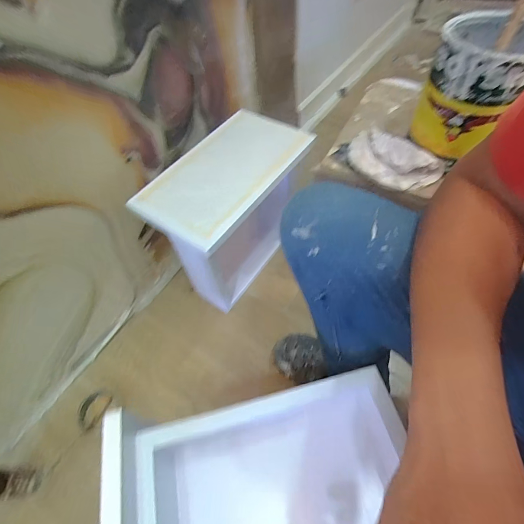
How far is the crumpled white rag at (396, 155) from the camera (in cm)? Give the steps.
Edge pixels: (354, 137), (433, 184)
Actual size ≈ 17.7 cm
Apparent size = √((433 − 354)² + (184 − 137)²) = 92 px
Focal length ≈ 310 px
Distance from the camera = focal length × actual size ÷ apparent size = 310 × 17.7 ÷ 92 = 59.6 cm
